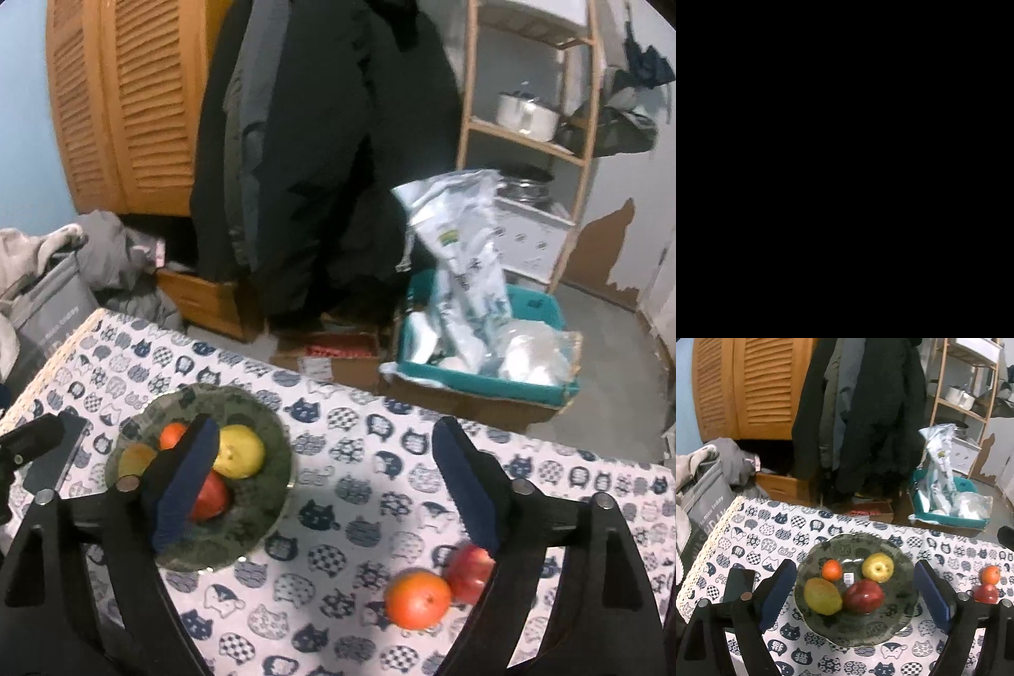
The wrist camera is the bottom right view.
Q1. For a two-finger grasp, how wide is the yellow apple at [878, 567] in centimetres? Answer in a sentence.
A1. The span of the yellow apple at [878, 567] from edge to edge is 6.1 centimetres.

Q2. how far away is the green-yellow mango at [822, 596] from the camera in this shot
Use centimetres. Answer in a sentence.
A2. From the lens, the green-yellow mango at [822, 596] is about 26.8 centimetres away.

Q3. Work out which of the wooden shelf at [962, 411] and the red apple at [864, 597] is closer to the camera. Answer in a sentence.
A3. Of the wooden shelf at [962, 411] and the red apple at [864, 597], the one in front from the camera's view is the red apple.

